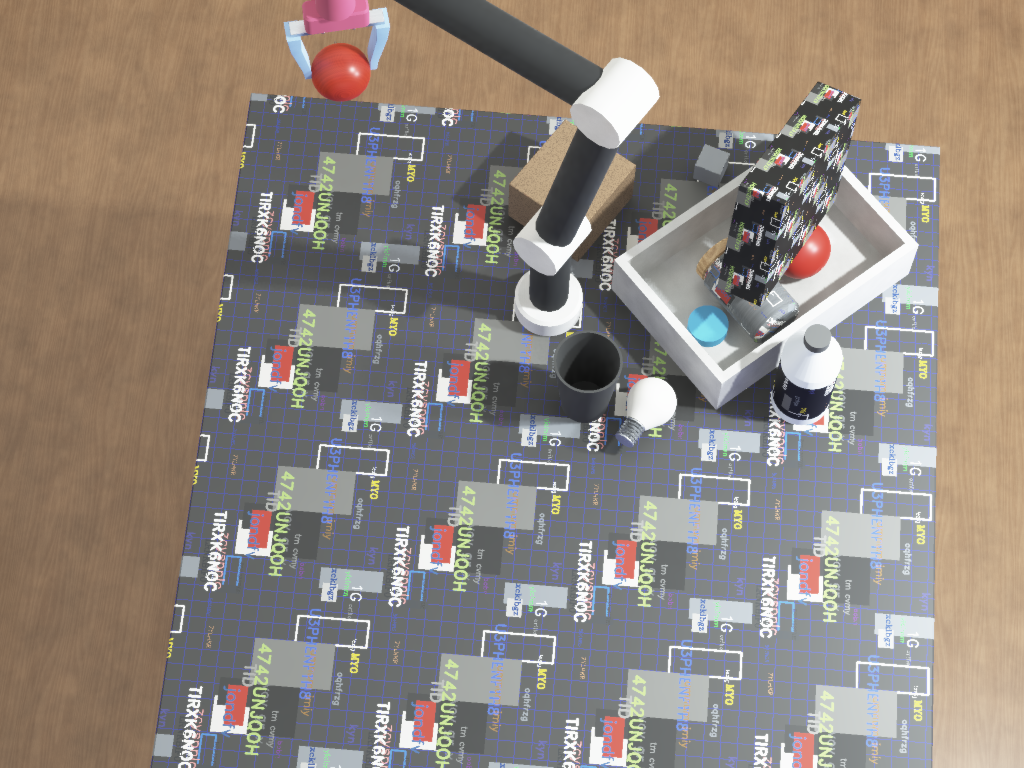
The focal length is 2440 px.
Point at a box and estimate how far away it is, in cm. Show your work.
Location: (788, 193)
Endpoints: (719, 288), (855, 97)
Size in pixels = √((855 - 719)² + (288 - 97)²) = 234 px
Physical size ≈ 27.1 cm
Distance from the camera = focal length × physical size / size in pixels = 2440 × 27.1 / 234 = 282.6 cm
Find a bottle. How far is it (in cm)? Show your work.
Location: (806, 375)
Endpoints: (778, 366), (835, 381)
Size in pixels = √((835 - 778)² + (381 - 366)²) = 59 px
Physical size ≈ 6.6 cm
Distance from the camera = focal length × physical size / size in pixels = 2440 × 6.6 / 59 = 272.9 cm
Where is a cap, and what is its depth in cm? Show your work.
Location: (708, 325)
Endpoints: (694, 310), (723, 339)
Size in pixels = √((723 - 694)² + (339 - 310)²) = 41 px
Physical size ≈ 4.9 cm
Distance from the camera = focal length × physical size / size in pixels = 2440 × 4.9 / 41 = 291.6 cm
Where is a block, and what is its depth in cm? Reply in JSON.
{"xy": [711, 165], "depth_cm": 297.4}
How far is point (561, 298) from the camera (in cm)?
286.5
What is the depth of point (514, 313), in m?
2.92
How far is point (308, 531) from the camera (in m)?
2.81
